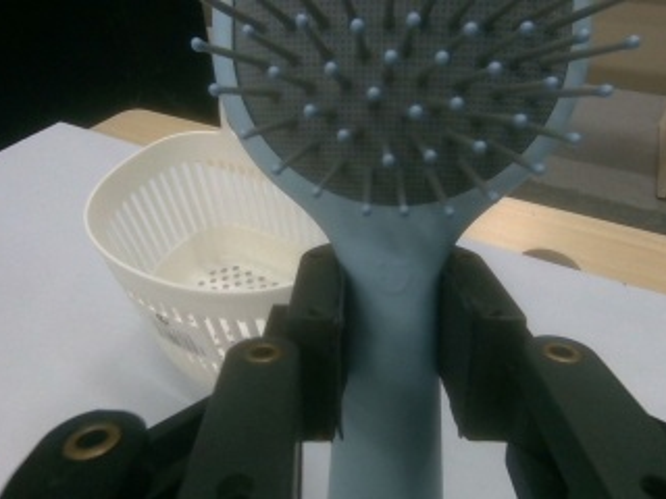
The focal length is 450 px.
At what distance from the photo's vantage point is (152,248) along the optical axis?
0.959ft

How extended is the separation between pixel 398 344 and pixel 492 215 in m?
0.35

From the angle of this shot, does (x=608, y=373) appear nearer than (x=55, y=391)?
Yes

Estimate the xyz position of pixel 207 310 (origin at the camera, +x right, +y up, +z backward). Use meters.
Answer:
(-0.053, -0.026, -0.193)

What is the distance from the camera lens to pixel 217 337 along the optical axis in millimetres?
208

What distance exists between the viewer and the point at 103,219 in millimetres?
246

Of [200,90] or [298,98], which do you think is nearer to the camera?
[298,98]

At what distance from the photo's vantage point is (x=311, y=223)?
300 mm

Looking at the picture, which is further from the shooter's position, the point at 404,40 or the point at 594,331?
the point at 594,331

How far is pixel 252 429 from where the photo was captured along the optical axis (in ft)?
0.18

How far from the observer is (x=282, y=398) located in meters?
0.06

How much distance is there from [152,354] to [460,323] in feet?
0.84

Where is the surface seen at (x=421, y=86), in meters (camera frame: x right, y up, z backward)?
(0.015, 0.028, -0.077)

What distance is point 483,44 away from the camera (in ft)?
0.25

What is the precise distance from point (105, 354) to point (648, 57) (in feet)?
5.03

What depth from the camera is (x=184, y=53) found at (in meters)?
1.48

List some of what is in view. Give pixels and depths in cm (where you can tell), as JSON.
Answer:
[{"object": "basket", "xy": [165, 273]}, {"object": "hairbrush", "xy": [396, 115], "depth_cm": 7.9}]
